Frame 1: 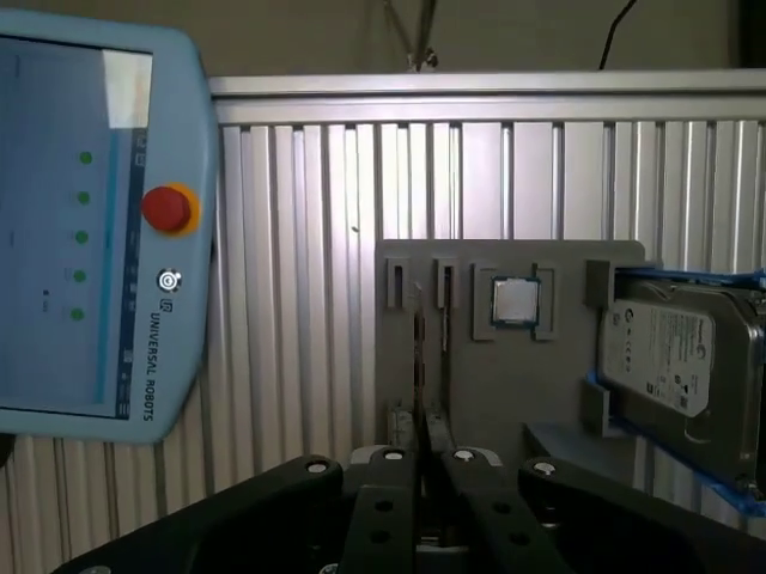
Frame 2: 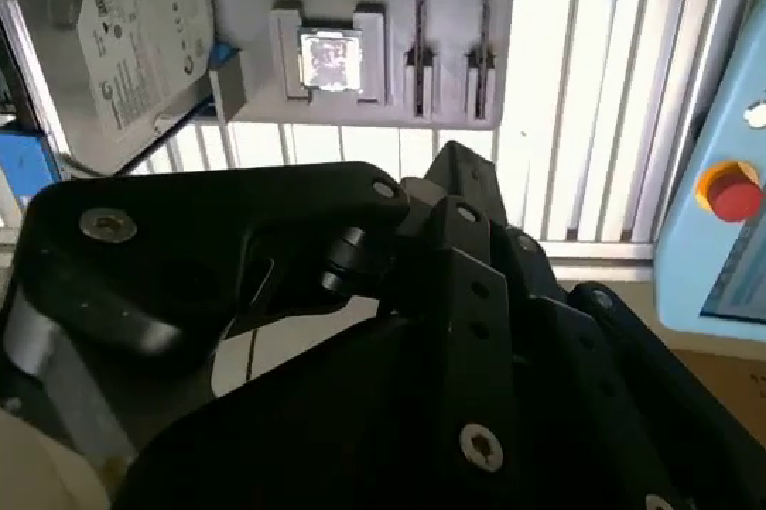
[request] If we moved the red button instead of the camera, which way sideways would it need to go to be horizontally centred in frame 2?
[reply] left
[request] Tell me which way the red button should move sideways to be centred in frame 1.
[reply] right
